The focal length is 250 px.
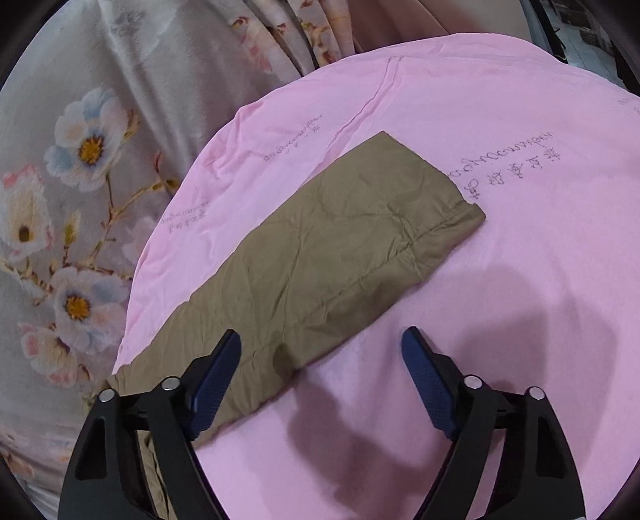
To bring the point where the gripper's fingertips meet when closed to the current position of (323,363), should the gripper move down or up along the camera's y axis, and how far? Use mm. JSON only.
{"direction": "down", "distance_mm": 21}

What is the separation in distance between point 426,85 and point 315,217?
0.677 feet

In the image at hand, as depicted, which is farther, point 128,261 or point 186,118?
point 128,261

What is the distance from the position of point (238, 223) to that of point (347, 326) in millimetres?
210

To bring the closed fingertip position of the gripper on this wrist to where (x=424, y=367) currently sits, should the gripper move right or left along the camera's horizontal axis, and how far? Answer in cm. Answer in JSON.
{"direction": "right", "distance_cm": 4.0}

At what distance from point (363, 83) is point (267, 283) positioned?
287 millimetres

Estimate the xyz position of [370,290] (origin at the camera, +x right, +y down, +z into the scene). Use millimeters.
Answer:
(28, 12, 139)

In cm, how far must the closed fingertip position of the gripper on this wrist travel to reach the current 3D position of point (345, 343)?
2.0

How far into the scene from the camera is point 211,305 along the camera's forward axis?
217 millimetres

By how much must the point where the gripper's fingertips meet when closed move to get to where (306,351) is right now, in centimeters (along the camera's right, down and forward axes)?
(-1.0, 1.4, 1.6)

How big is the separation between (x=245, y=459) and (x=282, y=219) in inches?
7.87

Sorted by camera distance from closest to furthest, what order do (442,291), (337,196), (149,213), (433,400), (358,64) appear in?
1. (433,400)
2. (442,291)
3. (337,196)
4. (358,64)
5. (149,213)

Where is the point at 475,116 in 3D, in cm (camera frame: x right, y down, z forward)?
(13.0, -12.9, 15.1)

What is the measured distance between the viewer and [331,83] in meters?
0.297

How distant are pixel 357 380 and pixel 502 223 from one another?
122 mm

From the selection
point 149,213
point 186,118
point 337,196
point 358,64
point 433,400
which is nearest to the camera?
point 433,400

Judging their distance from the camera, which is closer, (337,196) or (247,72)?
(337,196)

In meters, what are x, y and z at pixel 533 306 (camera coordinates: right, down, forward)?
(0.104, 0.019, 0.087)

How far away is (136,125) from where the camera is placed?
0.913ft

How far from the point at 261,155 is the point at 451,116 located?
0.263 m

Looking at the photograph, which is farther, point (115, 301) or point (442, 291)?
point (115, 301)

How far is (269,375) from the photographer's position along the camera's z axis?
15.5cm

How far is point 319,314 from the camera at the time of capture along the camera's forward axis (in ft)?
0.495

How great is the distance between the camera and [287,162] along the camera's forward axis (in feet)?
0.948

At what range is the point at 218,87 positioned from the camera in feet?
1.041

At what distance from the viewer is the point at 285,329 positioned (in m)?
0.161

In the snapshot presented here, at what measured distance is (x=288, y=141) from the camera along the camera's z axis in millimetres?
313
